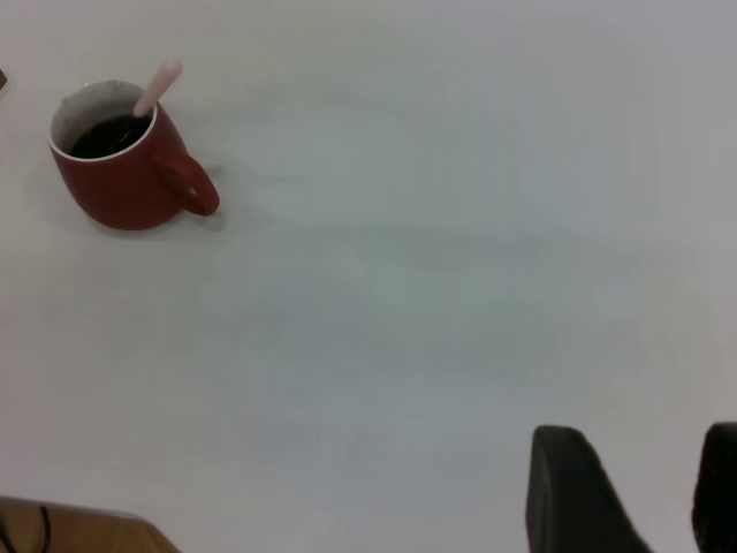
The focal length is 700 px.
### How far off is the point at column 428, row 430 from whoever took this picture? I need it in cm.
It's about 49.1 cm away.

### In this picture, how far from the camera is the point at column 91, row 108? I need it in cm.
I'd say 55.7 cm.

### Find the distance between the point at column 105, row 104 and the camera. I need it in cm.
About 55.9 cm from the camera.

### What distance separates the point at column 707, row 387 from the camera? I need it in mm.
About 504 mm.

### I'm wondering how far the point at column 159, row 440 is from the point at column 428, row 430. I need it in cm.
Approximately 18.9 cm.

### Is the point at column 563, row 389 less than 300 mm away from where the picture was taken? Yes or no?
No.

